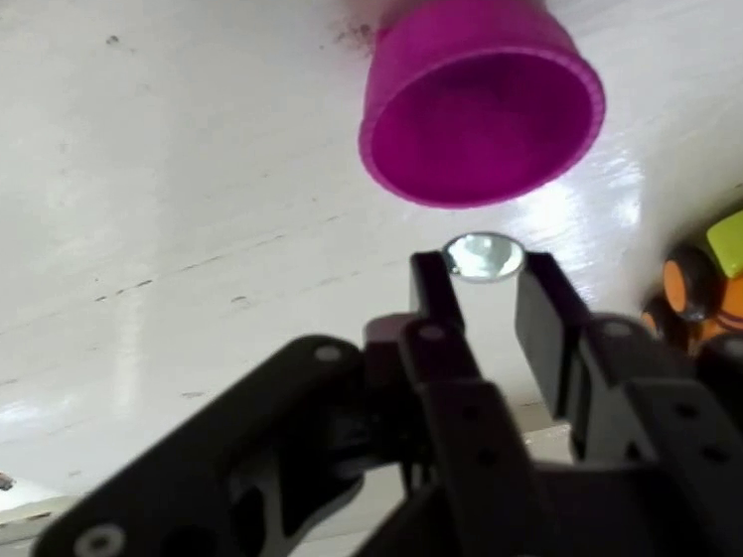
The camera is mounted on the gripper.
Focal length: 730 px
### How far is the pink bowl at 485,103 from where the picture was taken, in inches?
Around 8.1 in.

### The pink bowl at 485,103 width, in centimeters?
5.4 cm wide.

